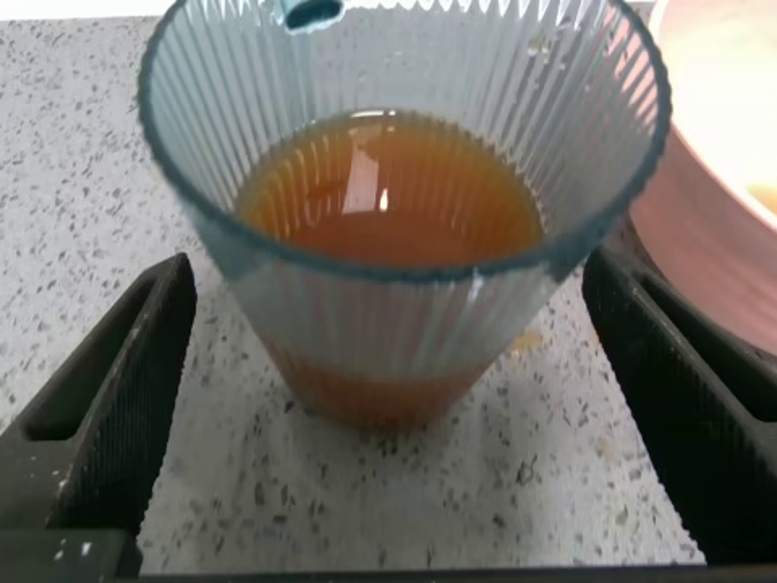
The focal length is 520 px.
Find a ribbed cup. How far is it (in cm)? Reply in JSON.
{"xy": [539, 72], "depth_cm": 10.9}
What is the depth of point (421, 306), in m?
0.070
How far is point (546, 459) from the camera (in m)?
0.157
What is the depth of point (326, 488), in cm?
15.4
